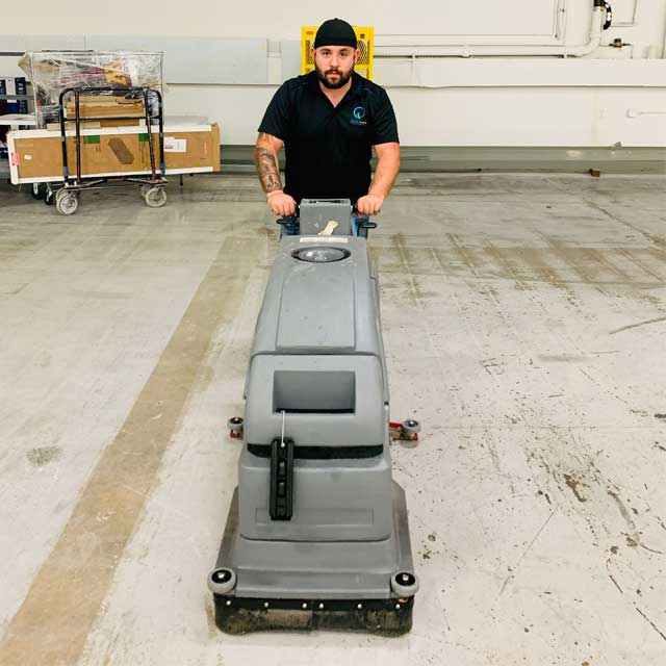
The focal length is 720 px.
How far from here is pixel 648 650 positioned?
4.57ft

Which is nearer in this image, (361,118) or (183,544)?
(183,544)

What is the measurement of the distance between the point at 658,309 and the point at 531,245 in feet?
4.06

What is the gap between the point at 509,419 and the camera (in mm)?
2303

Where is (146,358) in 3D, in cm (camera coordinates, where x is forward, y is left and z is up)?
(273, 71, -10)

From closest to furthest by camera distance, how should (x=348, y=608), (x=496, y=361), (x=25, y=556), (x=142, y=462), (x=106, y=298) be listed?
(x=348, y=608) → (x=25, y=556) → (x=142, y=462) → (x=496, y=361) → (x=106, y=298)

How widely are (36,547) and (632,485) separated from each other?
5.01 ft

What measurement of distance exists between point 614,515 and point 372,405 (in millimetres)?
854

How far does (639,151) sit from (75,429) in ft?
21.8

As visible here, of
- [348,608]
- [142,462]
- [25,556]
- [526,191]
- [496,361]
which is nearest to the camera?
[348,608]

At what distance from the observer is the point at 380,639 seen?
1419 mm

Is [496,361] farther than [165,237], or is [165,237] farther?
[165,237]

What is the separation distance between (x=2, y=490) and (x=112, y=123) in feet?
13.1

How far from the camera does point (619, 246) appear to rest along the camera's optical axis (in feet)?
14.4

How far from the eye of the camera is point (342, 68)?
209 centimetres

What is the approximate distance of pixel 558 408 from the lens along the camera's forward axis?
2.38 metres

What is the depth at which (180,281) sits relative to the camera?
3.65 meters

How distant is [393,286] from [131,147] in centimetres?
274

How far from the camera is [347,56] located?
2.09 metres

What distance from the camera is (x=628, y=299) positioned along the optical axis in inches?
135

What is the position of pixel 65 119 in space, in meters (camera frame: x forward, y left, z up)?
(5.00, 1.87, 1.49)

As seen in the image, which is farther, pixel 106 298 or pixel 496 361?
pixel 106 298

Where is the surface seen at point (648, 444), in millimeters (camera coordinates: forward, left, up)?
(2150, -946, -335)
